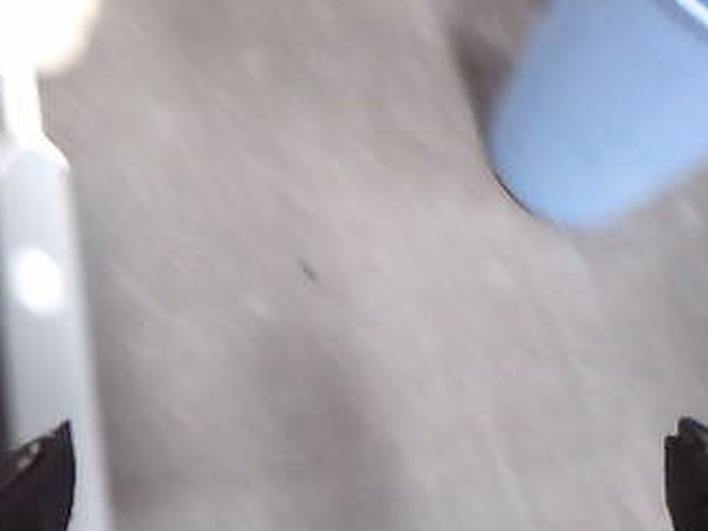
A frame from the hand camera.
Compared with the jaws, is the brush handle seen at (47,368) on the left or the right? left
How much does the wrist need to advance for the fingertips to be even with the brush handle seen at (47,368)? approximately 10.3 centimeters
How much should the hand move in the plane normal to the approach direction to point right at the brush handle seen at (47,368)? left: 7.8 centimeters; down: 3.9 centimeters
